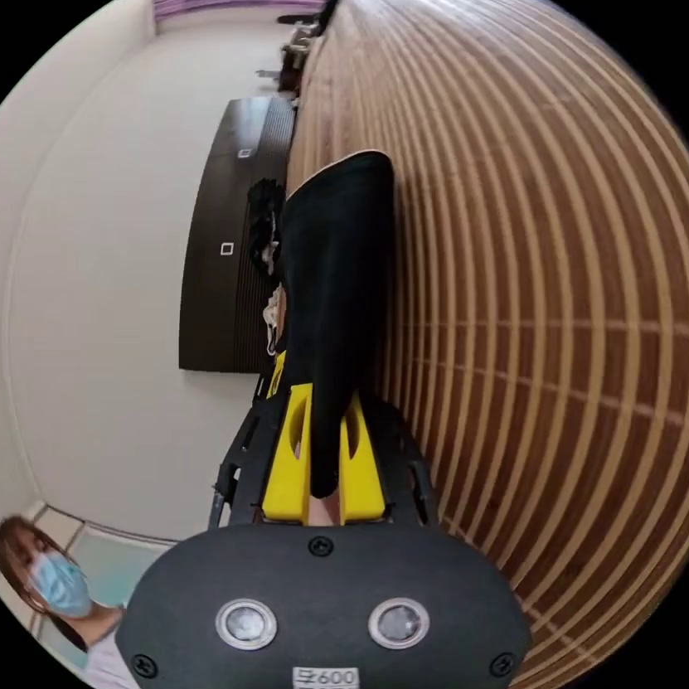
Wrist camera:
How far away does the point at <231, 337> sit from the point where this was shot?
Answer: About 1.57 metres
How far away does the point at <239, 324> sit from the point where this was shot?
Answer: About 1.57 metres
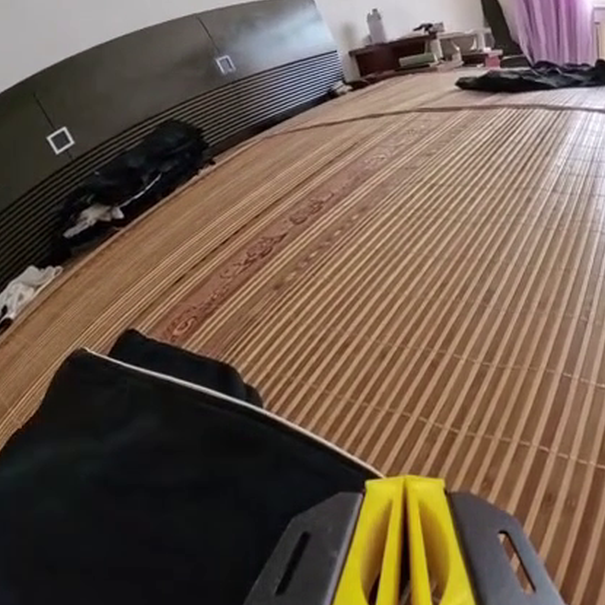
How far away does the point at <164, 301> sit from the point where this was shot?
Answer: About 0.65 metres
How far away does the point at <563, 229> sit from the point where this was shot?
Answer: About 0.44 metres
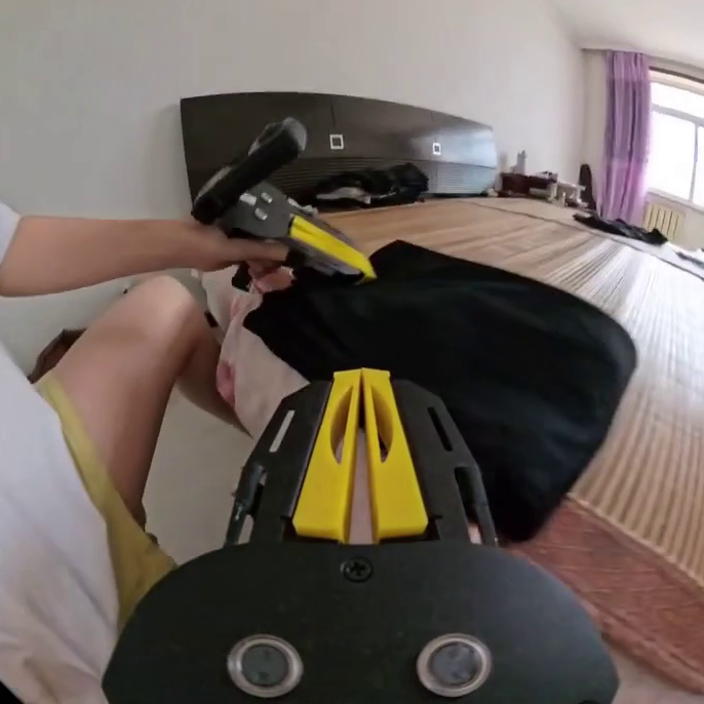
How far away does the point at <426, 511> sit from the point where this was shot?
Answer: About 0.06 metres
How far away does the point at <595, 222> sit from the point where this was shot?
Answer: About 1.08 metres
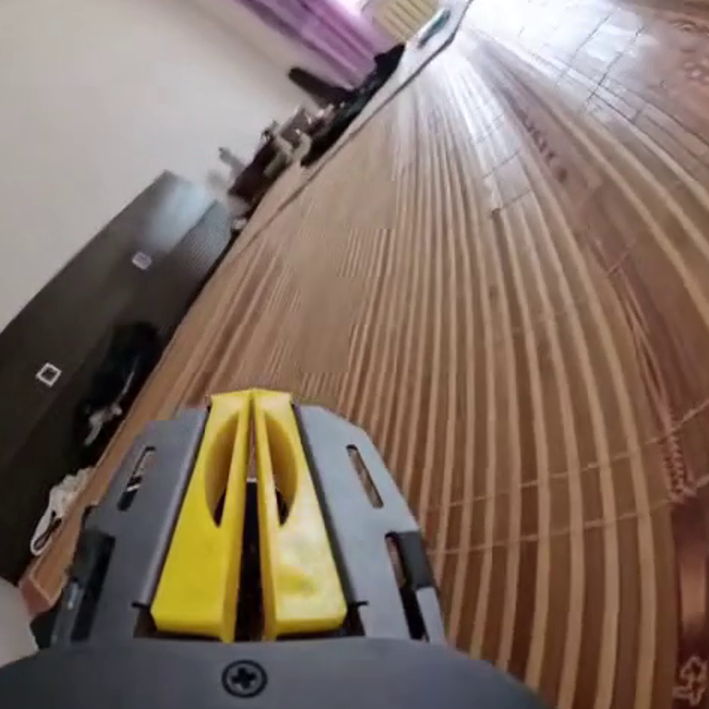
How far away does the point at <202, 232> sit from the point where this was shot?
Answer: About 2.61 metres
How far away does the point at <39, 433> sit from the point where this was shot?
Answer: About 1.50 metres
